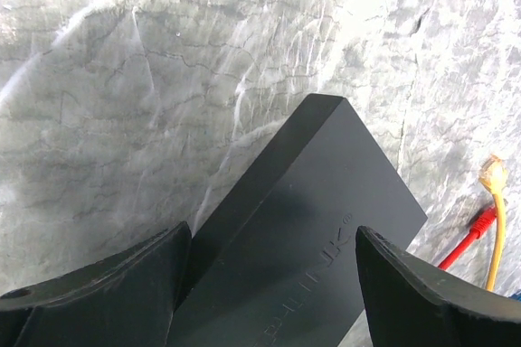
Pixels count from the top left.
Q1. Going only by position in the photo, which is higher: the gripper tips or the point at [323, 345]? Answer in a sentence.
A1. The gripper tips are higher in the photo.

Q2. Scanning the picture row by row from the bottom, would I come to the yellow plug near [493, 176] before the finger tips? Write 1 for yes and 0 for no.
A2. 0.

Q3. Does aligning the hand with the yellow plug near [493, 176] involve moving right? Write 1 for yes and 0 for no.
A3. 1

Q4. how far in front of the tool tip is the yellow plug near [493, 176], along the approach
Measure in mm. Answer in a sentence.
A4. In the pointing direction, the distance still to close between the jaws and the yellow plug near [493, 176] is 97 mm.

